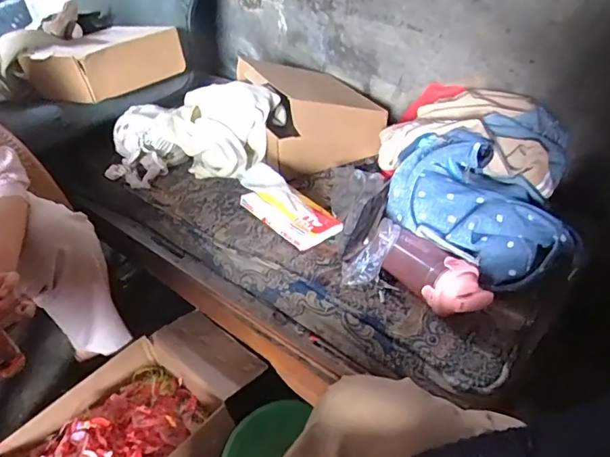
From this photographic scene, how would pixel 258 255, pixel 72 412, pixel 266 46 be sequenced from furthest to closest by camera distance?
pixel 266 46 → pixel 72 412 → pixel 258 255

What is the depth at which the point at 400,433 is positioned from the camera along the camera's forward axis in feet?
1.385

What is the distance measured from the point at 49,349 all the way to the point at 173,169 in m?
0.469

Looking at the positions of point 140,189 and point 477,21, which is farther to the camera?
point 140,189

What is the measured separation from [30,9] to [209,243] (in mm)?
1544

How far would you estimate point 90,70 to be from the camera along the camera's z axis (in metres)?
0.900

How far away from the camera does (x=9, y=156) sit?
75.6 centimetres

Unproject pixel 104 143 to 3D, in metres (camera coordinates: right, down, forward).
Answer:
(-0.431, -0.182, 1.009)

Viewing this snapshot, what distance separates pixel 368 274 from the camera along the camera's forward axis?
73.8 centimetres

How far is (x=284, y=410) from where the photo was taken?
2.770ft

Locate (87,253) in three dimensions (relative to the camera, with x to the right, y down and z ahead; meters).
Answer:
(-0.359, 0.042, 0.775)

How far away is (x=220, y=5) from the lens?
1.214 metres

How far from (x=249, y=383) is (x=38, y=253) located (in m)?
0.419

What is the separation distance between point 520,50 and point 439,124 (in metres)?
0.205

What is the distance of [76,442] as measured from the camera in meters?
0.811

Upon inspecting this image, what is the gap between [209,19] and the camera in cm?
125.4

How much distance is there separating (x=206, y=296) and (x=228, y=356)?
0.484ft

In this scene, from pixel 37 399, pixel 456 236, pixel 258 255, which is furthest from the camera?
pixel 37 399

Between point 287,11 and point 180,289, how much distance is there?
0.688 metres

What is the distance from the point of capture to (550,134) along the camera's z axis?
830 millimetres

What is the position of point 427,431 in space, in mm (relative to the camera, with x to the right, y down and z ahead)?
(110, 183, 422)

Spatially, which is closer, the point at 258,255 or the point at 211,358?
the point at 258,255

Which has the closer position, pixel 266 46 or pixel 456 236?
pixel 456 236
